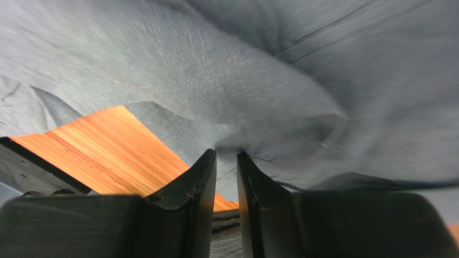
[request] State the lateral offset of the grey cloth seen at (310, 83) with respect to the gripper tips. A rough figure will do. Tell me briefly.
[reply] About 40 mm right.
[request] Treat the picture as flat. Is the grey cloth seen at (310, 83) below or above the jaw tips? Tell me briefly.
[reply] In the picture, the grey cloth seen at (310, 83) is above the jaw tips.
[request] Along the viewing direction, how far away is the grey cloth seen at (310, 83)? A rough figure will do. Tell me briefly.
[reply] Depth: 108 mm.
